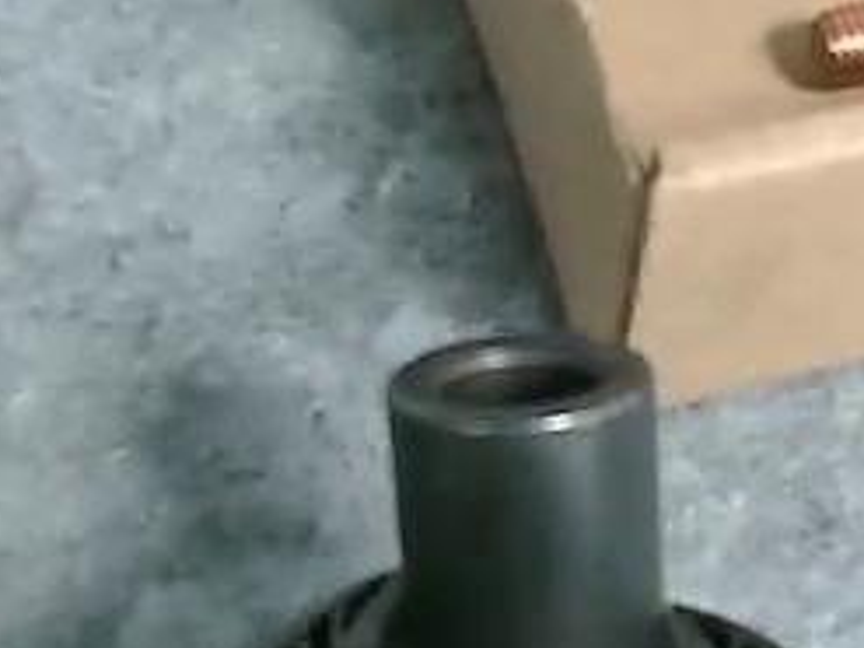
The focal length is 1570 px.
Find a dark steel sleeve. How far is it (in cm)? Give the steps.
Location: (529, 621)
Edge pixels: (395, 619), (664, 596)
Size in pixels = √((664 - 395)² + (619 - 596)²) = 270 px
Real size ≈ 1.9 cm
Depth = focal length × real size / size in pixels = 1570 × 1.9 / 270 = 11.0 cm
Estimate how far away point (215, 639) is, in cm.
15.4
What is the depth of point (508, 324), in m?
0.177
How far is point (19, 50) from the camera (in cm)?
18.5
